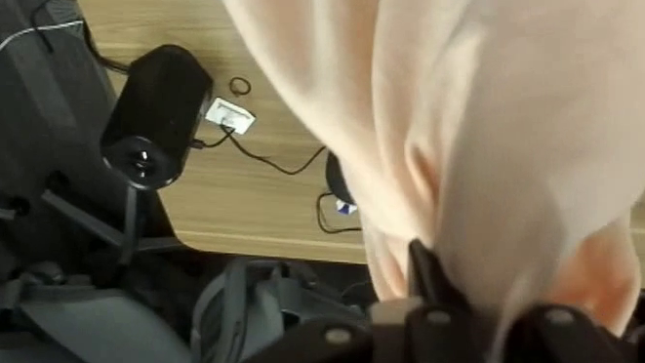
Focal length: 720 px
Operator: how far away is the peach cloth at x=520, y=51 from the camera in this shot
[cm] Leave out the unit.
Robot: 14.7
Operator: how far away is the spot at pixel x=521, y=210 from the camera in this shot
[cm] Leave out the unit.
Robot: 14.6
Operator: how far away is the spot at pixel x=286, y=280 from the camera in this shot
[cm] Leave out the unit.
Robot: 200.6
Operator: how far away is the spot at pixel x=121, y=102 from the camera in this shot
[cm] Leave out the unit.
Robot: 94.7
Operator: how far away is the spot at pixel x=11, y=123 from the camera in this shot
[cm] Leave out the unit.
Robot: 240.9
Operator: how far away is the spot at pixel x=138, y=98 from the camera in this shot
[cm] Leave out the unit.
Robot: 93.5
Operator: Which is more close to camera, the spot at pixel x=121, y=228 or the spot at pixel x=474, y=191?
Robot: spot at pixel x=474, y=191
